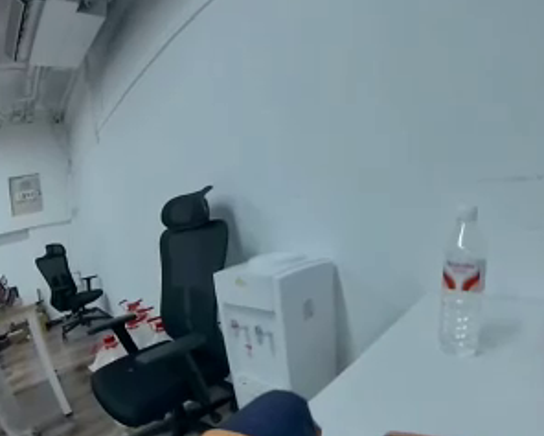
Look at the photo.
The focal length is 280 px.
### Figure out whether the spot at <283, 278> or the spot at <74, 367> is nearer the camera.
The spot at <283, 278>.

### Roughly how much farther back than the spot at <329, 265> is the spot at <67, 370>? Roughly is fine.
104 cm.

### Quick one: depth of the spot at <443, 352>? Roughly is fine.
34 cm.

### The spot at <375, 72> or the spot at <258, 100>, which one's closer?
The spot at <375, 72>.

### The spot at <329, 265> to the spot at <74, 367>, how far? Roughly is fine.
251 cm.

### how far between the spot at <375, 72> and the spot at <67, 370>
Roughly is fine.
294 cm.

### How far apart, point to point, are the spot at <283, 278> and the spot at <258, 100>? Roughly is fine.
75 cm.

